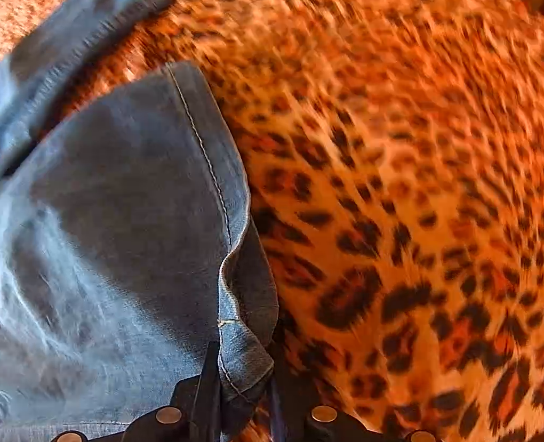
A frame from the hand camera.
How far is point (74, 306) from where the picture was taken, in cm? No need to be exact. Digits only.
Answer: 14
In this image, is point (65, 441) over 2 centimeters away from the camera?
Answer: Yes.
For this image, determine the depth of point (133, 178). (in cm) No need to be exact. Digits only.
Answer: 15
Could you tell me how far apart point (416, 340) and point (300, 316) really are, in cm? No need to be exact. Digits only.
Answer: 5
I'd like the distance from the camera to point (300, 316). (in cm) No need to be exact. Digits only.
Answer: 14
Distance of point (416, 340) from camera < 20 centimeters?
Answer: Yes.
